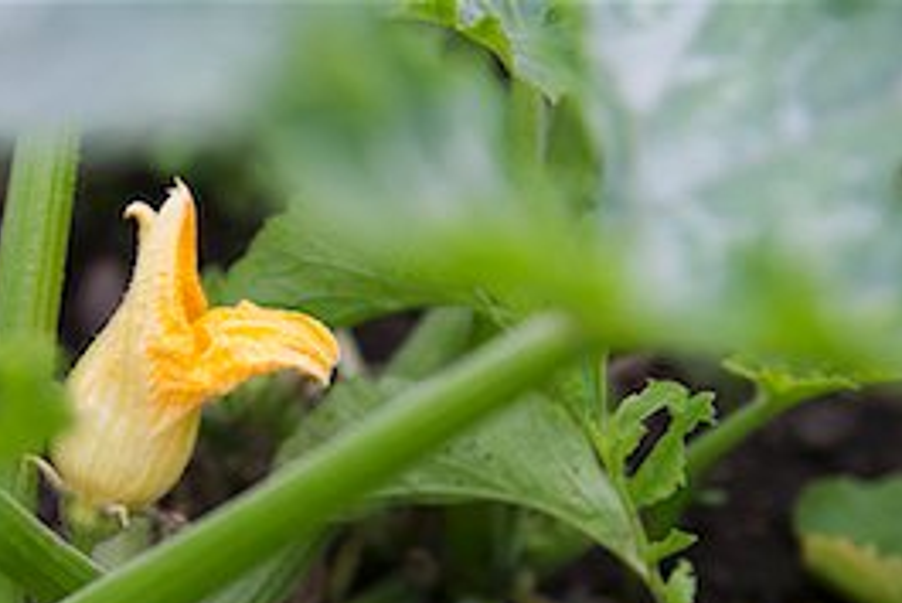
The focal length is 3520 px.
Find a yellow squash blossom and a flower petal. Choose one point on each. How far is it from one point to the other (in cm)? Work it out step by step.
Yellow squash blossom: pixel (168, 366), depth ≈ 91.2 cm
Flower petal: pixel (236, 352), depth ≈ 90.4 cm
Gap across the image ≈ 1.8 cm
Depth gap = 91.2 - 90.4 = 0.8 cm
Total distance = sqrt(gap across the image^2 + depth gap^2) = sqrt(1.8^2 + 0.8^2) = 2.0 cm
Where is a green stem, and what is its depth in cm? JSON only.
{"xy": [274, 516], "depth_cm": 76.4}
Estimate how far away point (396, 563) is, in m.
1.195
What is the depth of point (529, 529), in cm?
117.4
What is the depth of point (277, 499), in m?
0.762
